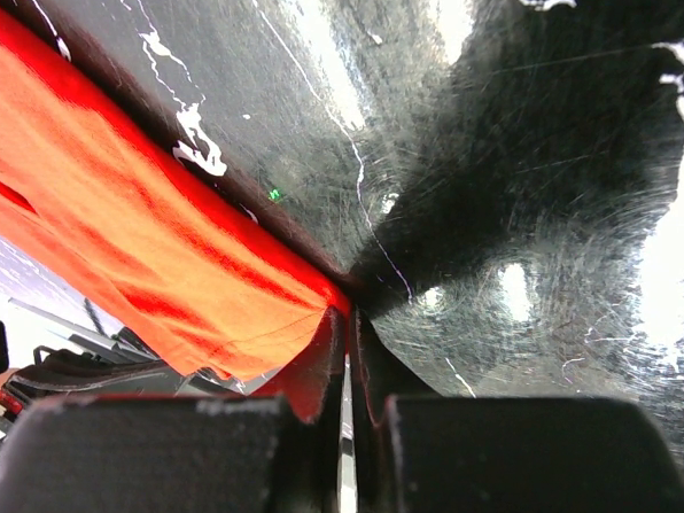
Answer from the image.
The real-world distance between the spot at pixel [186, 216] and the spot at pixel [131, 146] is approximately 2.5 cm.
Between the spot at pixel [584, 160] and the spot at pixel [186, 216], the one that comes first in depth is the spot at pixel [584, 160].
The real-world distance between the spot at pixel [305, 46] and the spot at pixel [449, 140] is approximately 3.0 cm.
Looking at the spot at pixel [549, 311] and the spot at pixel [305, 46], the camera sits closer to the spot at pixel [305, 46].
Comparing how far the spot at pixel [517, 224] and the spot at pixel [131, 146] are from the camera, the nearer is the spot at pixel [517, 224].
The photo places the spot at pixel [449, 140] at a depth of 8.0 cm.
